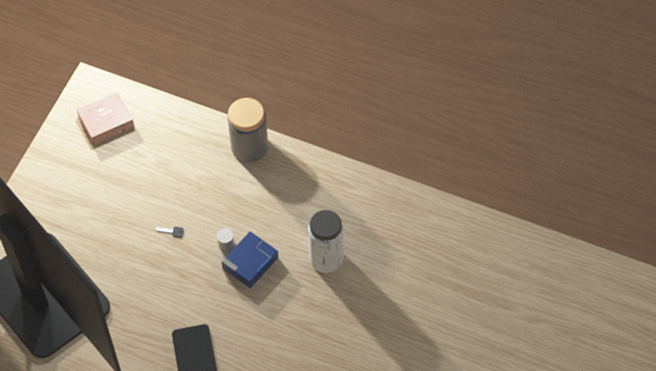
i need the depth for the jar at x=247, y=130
About 3.00 metres

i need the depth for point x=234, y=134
About 3.02 metres

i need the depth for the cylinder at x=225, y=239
About 2.98 metres

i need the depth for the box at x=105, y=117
About 3.12 metres

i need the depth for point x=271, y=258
About 2.96 metres

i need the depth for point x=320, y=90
About 4.09 metres

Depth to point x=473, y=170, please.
About 3.97 metres

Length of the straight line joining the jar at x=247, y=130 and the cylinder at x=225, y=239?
About 0.21 metres

